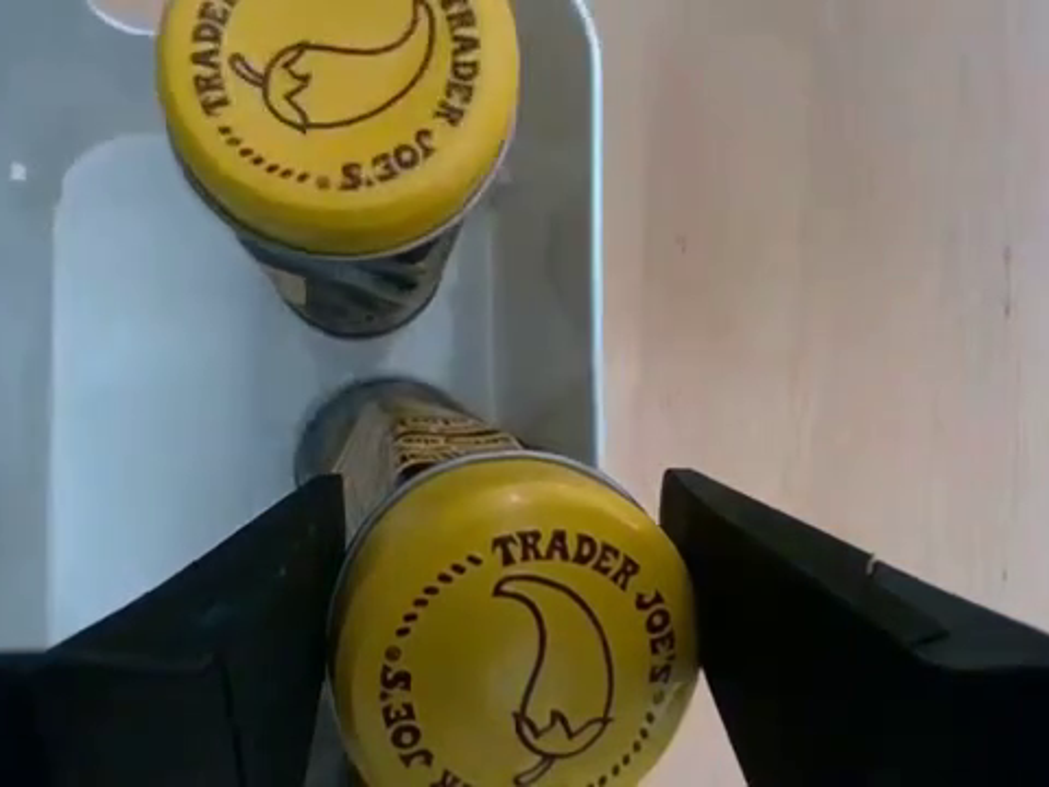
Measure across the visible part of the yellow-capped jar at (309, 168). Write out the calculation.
Physical size ≈ 3.9 cm
Endpoints: (184, 168), (494, 168)
Size in pixels = 494 - 184 = 310 px
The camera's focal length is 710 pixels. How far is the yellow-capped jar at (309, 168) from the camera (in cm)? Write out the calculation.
Depth = focal length · physical size / size in pixels = 710 · 3.9 / 310 = 8.9 cm
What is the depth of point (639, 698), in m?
0.08
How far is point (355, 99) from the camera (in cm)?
8.8
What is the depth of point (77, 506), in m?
0.19
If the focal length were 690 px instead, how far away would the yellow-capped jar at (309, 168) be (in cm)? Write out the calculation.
Depth = focal length · physical size / size in pixels = 690 · 3.9 / 310 = 8.7 cm
